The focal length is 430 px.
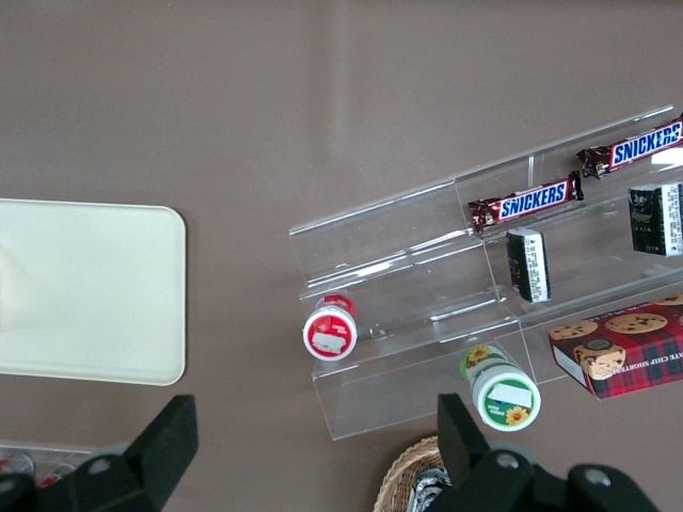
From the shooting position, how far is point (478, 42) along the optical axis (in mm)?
543

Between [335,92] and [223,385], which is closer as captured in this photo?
[335,92]

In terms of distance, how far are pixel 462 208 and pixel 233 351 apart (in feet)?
1.244

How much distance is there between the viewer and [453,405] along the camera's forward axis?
0.129 m

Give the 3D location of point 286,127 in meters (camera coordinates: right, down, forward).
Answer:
(-0.083, -0.169, 0.568)

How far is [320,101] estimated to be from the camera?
22.12 inches

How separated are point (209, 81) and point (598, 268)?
1.881 feet

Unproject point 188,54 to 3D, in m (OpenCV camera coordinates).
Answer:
(-0.212, -0.263, 0.566)

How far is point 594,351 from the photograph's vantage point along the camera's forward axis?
36.9 cm

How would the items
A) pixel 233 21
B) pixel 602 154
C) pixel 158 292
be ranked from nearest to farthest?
pixel 602 154, pixel 233 21, pixel 158 292

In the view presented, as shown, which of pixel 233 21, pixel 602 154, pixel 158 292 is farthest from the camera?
pixel 158 292

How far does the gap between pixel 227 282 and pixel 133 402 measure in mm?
234

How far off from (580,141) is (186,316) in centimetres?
58.3

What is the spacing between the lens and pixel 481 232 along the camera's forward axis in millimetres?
540

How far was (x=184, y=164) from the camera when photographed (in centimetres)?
58.5

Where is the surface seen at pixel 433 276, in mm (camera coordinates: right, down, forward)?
(118, 33, 581)

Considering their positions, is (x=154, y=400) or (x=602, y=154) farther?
(x=154, y=400)

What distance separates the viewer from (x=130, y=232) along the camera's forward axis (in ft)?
1.968

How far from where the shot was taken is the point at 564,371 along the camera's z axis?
443mm

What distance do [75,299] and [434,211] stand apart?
53.0cm

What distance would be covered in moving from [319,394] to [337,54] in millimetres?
432

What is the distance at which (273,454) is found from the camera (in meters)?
0.627
